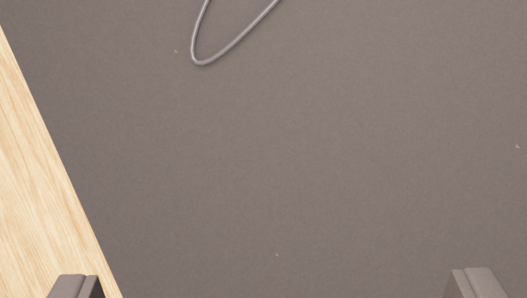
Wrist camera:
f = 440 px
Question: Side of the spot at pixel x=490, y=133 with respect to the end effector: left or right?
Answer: Right.

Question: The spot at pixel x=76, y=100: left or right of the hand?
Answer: Left.

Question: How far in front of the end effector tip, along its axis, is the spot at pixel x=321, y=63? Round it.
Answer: 24 centimeters.

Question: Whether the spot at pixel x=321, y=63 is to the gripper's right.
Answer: Yes.

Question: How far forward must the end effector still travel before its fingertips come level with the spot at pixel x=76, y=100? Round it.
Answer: 29 centimeters.

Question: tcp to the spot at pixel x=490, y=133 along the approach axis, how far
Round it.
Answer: 18 centimeters.

